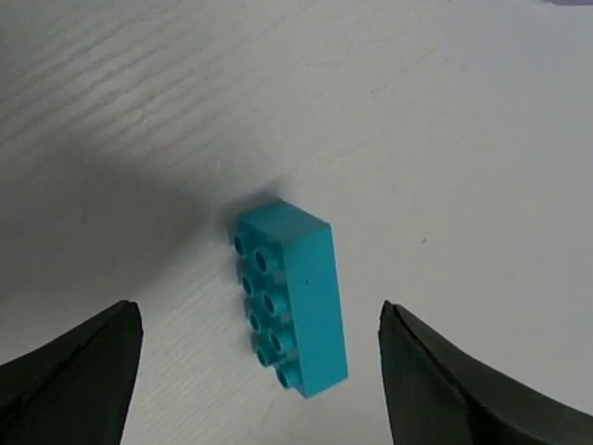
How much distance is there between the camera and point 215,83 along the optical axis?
0.609ft

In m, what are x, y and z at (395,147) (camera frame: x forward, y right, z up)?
(0.233, 0.039, 0.030)

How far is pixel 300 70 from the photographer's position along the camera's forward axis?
0.658ft

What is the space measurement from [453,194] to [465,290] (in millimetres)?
54

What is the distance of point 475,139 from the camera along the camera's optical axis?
10.11 inches

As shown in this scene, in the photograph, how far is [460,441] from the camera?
3.22 inches

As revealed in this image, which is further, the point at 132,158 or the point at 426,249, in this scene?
the point at 426,249

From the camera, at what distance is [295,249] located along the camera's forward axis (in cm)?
18.2

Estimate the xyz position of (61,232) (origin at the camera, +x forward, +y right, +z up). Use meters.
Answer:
(0.173, -0.071, -0.003)

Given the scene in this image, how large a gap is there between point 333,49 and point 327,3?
0.60 inches

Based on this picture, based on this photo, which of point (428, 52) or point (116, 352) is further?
point (428, 52)

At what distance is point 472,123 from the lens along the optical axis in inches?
9.97

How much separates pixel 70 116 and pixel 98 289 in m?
0.06

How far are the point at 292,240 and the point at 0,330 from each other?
0.09m

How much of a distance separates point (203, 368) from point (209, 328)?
17 mm

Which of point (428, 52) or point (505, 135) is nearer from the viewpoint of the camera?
point (428, 52)

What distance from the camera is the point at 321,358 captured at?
20.2cm

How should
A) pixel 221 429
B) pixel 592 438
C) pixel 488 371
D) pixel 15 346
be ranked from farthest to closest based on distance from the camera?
pixel 221 429
pixel 15 346
pixel 488 371
pixel 592 438

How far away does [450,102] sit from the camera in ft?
0.80

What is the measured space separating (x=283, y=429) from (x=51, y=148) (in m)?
0.15

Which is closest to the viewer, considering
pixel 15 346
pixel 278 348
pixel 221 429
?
pixel 15 346

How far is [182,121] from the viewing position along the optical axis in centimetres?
18.3

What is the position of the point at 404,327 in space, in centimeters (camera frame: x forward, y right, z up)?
(12.2, 2.3, -2.2)
